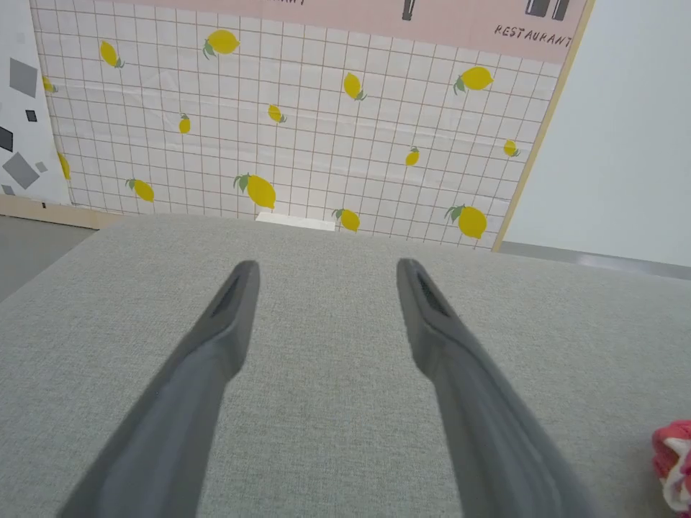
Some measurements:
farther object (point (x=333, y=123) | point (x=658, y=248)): point (x=658, y=248)
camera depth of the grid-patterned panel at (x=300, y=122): 33 inches
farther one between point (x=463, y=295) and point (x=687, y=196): point (x=687, y=196)
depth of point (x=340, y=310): 12 inches
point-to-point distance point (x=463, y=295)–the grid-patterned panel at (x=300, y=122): 26 inches
